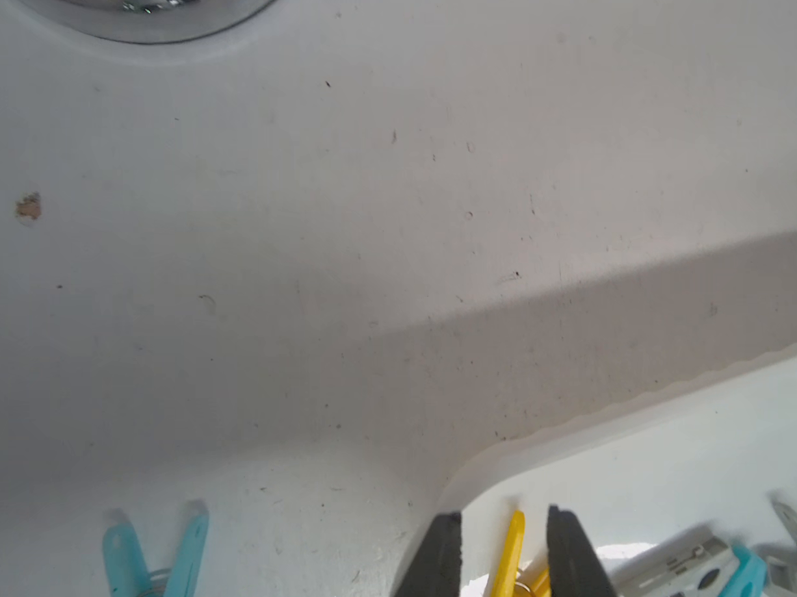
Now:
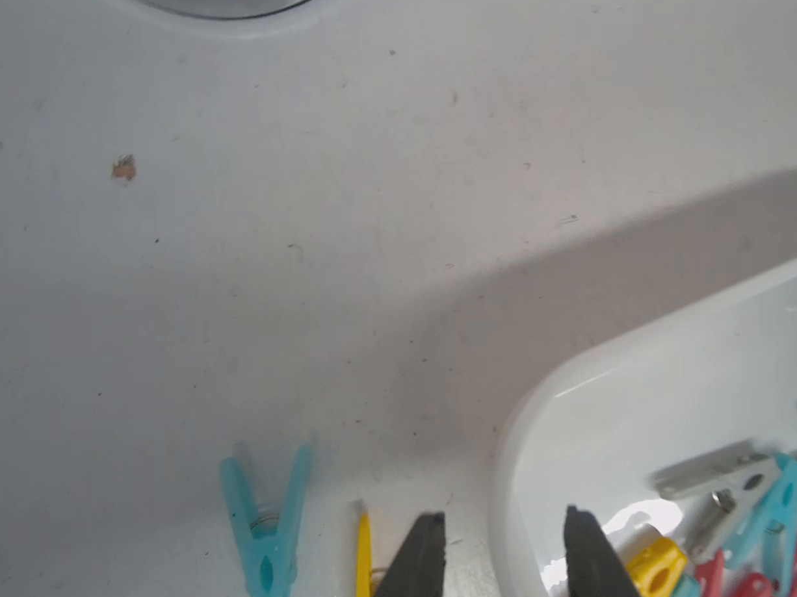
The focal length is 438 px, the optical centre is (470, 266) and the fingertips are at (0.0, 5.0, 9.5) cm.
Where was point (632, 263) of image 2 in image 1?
[584, 329]
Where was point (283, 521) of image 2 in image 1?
out of view
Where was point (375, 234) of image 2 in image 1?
[294, 286]
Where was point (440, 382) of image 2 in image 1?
[355, 450]
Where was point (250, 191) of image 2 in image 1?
[161, 236]
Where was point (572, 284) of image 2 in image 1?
[512, 349]
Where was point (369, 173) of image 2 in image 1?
[293, 219]
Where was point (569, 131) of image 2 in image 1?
[520, 177]
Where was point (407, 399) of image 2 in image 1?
[317, 467]
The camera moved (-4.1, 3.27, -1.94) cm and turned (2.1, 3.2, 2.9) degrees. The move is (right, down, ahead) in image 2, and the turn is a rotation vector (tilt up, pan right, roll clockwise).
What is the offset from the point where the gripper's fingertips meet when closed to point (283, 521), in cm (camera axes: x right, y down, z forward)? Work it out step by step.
In image 1: out of view, so can't triangulate
Estimated depth ~ 16.6 cm
Right of the camera ~ -7.2 cm
Down from the camera ~ 9.1 cm
Offset = (right, down, depth) - fingertips = (-7.2, 9.1, 16.6) - (0.0, 5.0, 9.5) = (-7.2, 4.1, 7.1) cm
Would closing now pinch that exact spot? no
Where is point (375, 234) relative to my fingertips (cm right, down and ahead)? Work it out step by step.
In image 1: (294, 286)
Lens distortion: small
Corrected for the turn = (294, 286) rotated by (-2.1, -3.2, -2.9) degrees = (266, 313)
Parallax in x = 266 - 375 = -109 px
Pixels from centre = 266 - 470 = -204 px
Depth = (focal length * move right - pixels from centre * move ahead) / parallax = (438 * (-4.1) - (-204) * (-1.94)) / (-109) = (-1795.8 - 395.76) / (-109) = -2191.56 / (-109) = 20.1 cm
Right of the camera = (x - centre x) * depth / focal length = (375 - 470) * 20.1 / 438 = -4.4 cm
Down from the camera = (y - centre y) * depth / focal length = (234 - 266) * 20.1 / 438 = -1.5 cm
Offset = (right, down, depth) - fingertips = (-4.4, -1.5, 20.1) - (0.0, 5.0, 9.5) = (-4.4, -6.5, 10.6) cm
Would closing now pinch that exact spot? no
